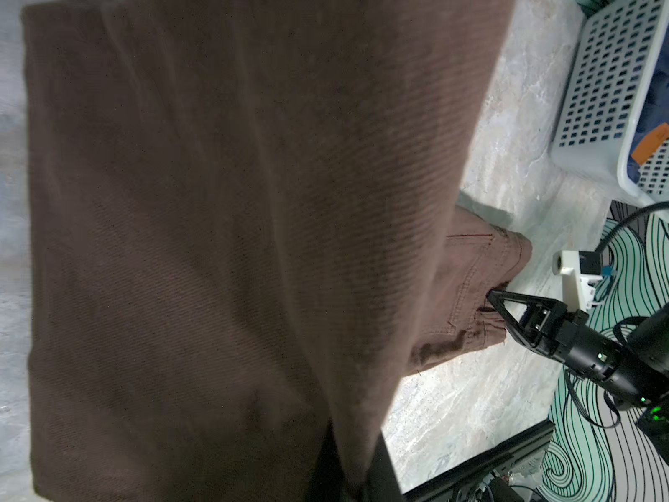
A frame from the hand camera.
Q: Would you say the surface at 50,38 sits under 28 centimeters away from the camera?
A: yes
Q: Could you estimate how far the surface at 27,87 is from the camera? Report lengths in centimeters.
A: That's 14.2 centimeters.
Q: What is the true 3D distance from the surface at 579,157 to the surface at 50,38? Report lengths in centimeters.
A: Approximately 53.1 centimeters.
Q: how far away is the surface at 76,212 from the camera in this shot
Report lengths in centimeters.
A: It's roughly 13.5 centimeters from the lens.
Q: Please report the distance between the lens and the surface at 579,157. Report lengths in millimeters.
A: About 380 millimeters from the camera.
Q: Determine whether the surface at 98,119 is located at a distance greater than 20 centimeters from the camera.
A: no
